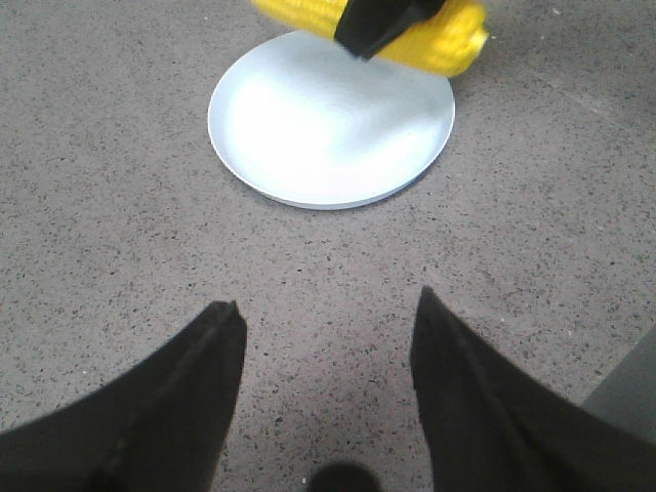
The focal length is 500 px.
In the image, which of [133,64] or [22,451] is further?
[133,64]

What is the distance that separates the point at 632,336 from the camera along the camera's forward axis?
0.286 metres

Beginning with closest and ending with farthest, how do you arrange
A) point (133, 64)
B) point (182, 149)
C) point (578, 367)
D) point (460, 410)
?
1. point (460, 410)
2. point (578, 367)
3. point (182, 149)
4. point (133, 64)

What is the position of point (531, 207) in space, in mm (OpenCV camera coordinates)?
(135, -10, 336)

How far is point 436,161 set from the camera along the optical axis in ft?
1.190

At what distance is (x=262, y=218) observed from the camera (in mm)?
346

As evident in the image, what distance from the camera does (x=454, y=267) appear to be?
31.7cm

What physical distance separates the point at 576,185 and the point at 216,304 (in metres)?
0.305

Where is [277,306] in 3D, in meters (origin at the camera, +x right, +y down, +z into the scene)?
(-0.032, 0.052, 0.310)

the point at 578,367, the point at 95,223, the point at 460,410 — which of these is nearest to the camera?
the point at 460,410

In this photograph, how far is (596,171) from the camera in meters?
0.348

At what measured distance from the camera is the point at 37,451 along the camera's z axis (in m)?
0.063

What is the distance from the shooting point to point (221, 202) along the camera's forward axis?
0.356 metres

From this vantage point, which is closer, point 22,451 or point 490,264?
point 22,451

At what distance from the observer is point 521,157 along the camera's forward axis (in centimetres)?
35.9

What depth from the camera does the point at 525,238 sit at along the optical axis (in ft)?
1.065

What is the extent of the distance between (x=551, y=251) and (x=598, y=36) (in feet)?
0.717

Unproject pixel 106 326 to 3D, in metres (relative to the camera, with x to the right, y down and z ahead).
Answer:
(-0.137, 0.063, 0.311)

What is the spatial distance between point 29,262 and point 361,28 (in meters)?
0.266

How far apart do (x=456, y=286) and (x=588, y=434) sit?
0.801 feet

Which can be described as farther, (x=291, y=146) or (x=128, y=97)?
(x=128, y=97)

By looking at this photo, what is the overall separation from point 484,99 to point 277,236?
0.638 ft

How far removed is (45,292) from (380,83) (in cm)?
28.4
